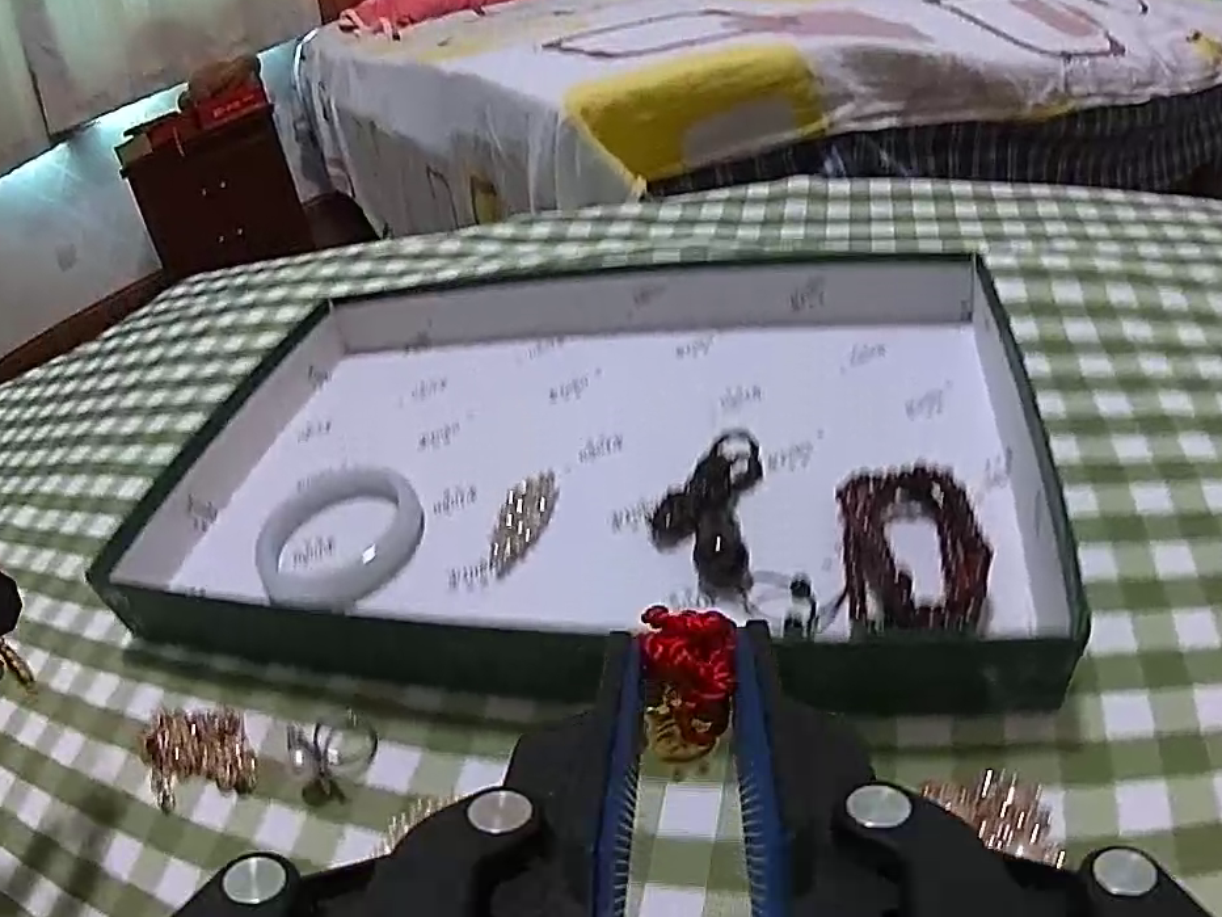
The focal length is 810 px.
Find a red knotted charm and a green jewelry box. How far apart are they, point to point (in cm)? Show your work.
Red knotted charm: at (691, 650), depth ~ 12.0 cm
Green jewelry box: at (595, 383), depth ~ 34.6 cm
Difference in the image plane ~ 7.3 cm
Depth difference = 34.6 - 12.0 = 22.6 cm
Distance = sqrt(difference in the image plane**2 + depth difference**2) = sqrt(7.3**2 + 22.6**2) = 23.7 cm
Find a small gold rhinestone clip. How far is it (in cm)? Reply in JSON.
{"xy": [1005, 810], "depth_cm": 16.2}
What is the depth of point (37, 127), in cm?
159.9
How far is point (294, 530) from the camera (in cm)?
29.5
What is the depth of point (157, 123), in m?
1.697
